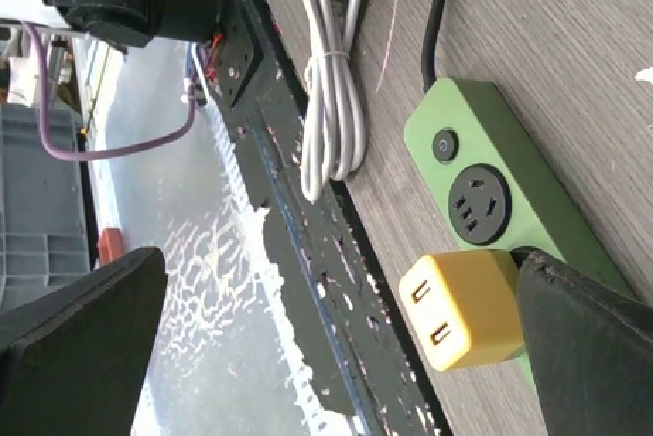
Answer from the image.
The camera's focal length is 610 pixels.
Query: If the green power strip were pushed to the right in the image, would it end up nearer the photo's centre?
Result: No
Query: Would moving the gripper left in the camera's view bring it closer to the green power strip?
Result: No
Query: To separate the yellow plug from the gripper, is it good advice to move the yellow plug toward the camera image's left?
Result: No
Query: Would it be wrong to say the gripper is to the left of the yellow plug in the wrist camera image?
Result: No
